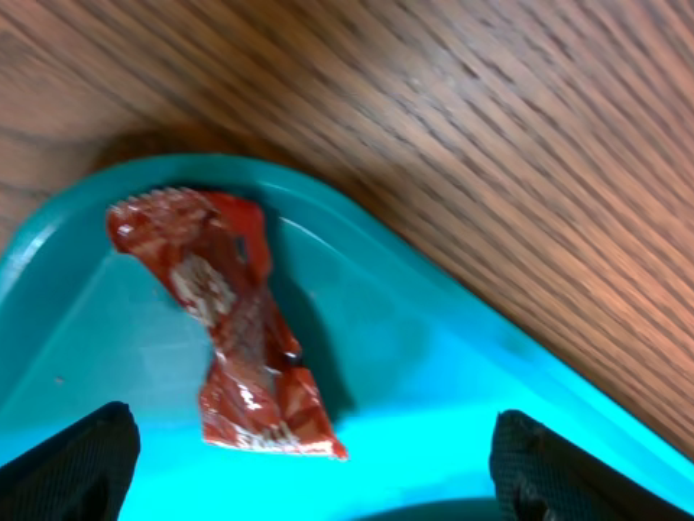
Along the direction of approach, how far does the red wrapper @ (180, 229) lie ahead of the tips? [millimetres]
Around 6 mm
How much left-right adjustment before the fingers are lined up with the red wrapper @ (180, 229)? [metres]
Left 0.023 m
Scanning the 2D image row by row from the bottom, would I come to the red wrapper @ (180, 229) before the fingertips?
No
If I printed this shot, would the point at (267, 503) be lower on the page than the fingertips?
Yes
